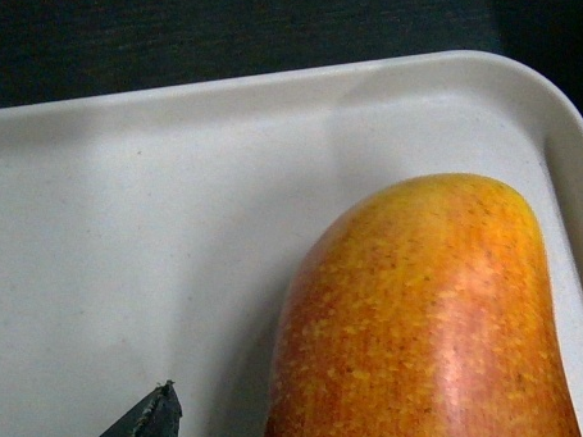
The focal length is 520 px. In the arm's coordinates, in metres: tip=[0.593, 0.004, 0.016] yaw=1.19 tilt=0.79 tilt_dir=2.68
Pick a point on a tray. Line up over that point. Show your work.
Tray: at (114, 241)
Spot straight below the gripper: (384, 397)
Offset right in the image ≈ -0.064 m
Offset up in the image ≈ 0.042 m
Image right, in the arm's axes = (cos(yaw), sin(yaw)) = (cos(1.19), sin(1.19)) = (0.372, 0.928)
Image up, in the arm's axes = (-sin(yaw), cos(yaw)) = (-0.928, 0.372)
Move = offset right * image right + offset up * image up = -0.064 * (0.372, 0.928) + 0.042 * (-0.928, 0.372) = (-0.063, -0.044) m
Target = tip + move = (0.593, 0.004) + (-0.063, -0.044) = (0.530, -0.040) m
Distance to move = sqrt((-0.063)^2 + (-0.044)^2) = 0.077 m
Lined up to begin with (within 0.02 m)? 0.077 >= 0.02, so no
